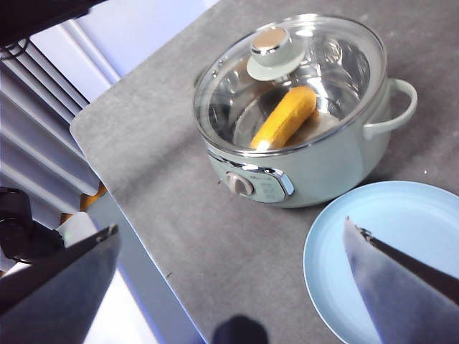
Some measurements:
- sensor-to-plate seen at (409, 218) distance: 37.7 centimetres
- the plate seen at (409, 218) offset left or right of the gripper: 20.2 centimetres right
